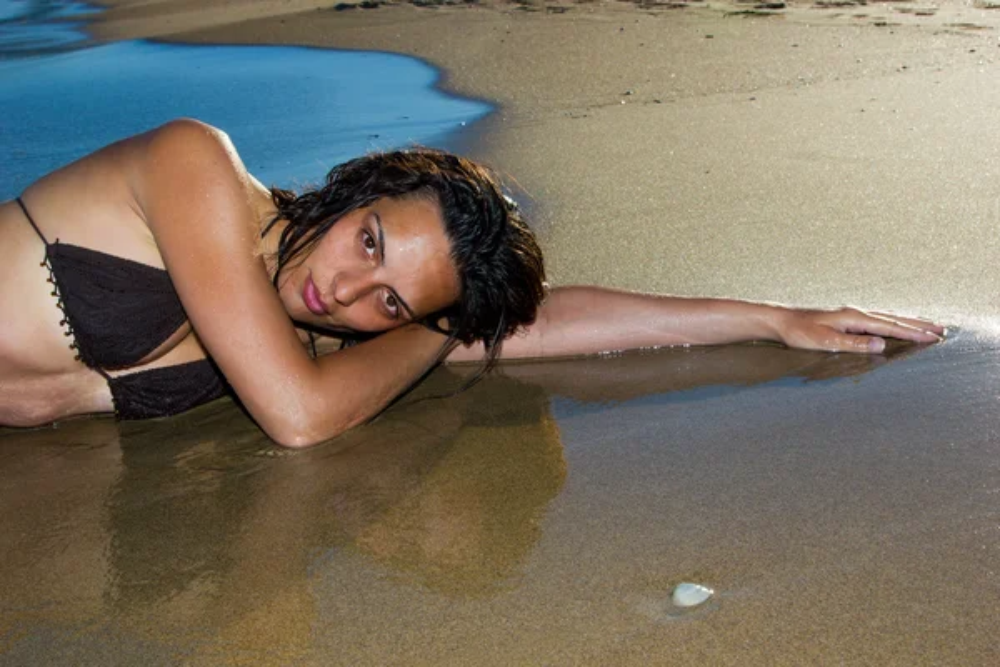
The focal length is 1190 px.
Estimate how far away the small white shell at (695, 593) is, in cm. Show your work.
Opposite edges: (671, 595), (713, 595)
True span ~ 7.2 cm
Apparent span = 713 - 671 = 42 px
Distance = focal length * true span / apparent span = 1190 * 7.2 / 42 = 204.0 cm
